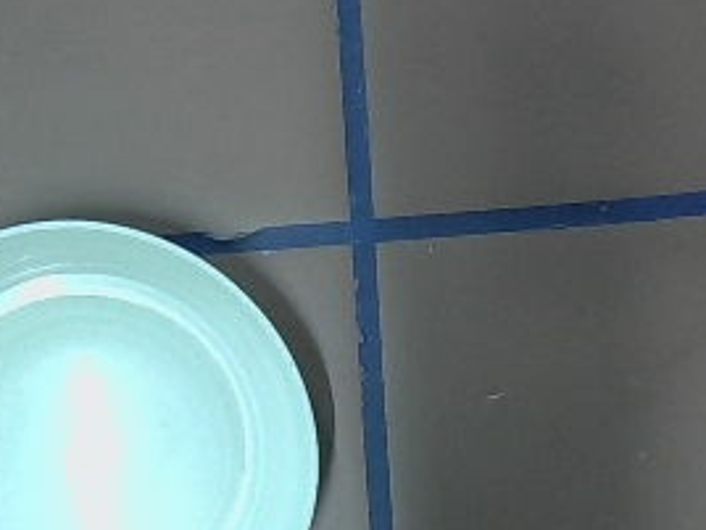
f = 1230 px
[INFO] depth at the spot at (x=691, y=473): 52.0 cm
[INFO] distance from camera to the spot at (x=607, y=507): 52.1 cm
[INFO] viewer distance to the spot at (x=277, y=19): 50.7 cm
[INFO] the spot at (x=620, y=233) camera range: 51.3 cm
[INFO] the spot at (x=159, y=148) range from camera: 50.9 cm
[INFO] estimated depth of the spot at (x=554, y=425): 51.8 cm
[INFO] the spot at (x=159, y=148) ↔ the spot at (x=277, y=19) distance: 7.1 cm
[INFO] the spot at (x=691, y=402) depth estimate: 51.8 cm
